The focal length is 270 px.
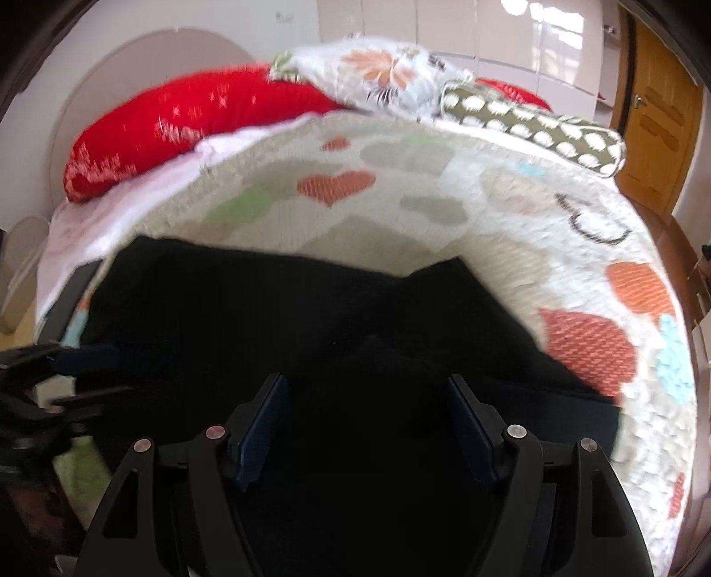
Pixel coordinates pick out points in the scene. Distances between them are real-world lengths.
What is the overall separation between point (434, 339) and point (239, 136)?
0.621m

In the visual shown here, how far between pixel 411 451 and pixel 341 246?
0.163m

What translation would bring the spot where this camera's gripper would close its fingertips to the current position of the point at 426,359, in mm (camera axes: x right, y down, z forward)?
(31, -10, 2)

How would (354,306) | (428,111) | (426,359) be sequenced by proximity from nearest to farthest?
(426,359) → (354,306) → (428,111)

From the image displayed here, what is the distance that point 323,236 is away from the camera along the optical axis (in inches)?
9.00

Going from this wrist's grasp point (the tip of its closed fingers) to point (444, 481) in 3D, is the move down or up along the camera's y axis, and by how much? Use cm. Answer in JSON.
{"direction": "down", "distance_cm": 4.0}

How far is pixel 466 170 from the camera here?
301 millimetres

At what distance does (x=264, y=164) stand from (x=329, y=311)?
1.091 feet

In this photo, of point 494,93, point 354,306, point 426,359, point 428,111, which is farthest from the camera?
point 428,111

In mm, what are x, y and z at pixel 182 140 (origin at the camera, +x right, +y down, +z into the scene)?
(-470, -435, 500)

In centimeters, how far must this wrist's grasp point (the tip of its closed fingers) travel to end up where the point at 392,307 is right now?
4.6

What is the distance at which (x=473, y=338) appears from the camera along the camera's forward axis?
0.436ft

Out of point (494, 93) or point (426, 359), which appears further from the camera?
point (494, 93)

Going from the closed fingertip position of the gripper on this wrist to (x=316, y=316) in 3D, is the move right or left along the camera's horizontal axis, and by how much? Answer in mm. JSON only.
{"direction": "left", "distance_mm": 26}

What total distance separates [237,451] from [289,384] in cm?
6.4

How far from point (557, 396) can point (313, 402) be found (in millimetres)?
127

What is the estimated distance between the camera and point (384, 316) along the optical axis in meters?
0.150

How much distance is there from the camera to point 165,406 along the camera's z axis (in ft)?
0.386

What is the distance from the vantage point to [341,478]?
0.102 metres

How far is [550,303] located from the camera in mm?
163

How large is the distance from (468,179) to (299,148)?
0.269 meters

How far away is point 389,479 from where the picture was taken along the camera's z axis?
0.101 meters

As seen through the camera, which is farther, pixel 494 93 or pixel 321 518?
pixel 494 93

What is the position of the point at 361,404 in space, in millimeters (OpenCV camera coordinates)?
(0, 45, 120)

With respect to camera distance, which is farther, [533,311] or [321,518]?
[533,311]

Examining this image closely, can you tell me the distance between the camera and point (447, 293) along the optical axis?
0.154 meters

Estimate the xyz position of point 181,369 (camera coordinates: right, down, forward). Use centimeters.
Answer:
(-10.5, 3.7, 13.1)
